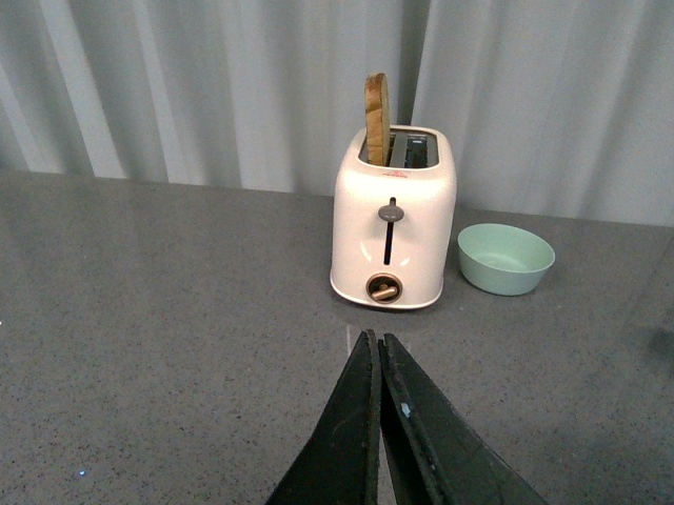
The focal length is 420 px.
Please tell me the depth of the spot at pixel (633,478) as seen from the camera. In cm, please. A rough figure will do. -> around 32 cm
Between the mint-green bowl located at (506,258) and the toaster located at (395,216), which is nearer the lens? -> the toaster
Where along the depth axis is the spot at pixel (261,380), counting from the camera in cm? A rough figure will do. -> around 40 cm
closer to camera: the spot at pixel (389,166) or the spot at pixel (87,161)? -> the spot at pixel (389,166)
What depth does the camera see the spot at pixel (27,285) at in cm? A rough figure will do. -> around 53 cm
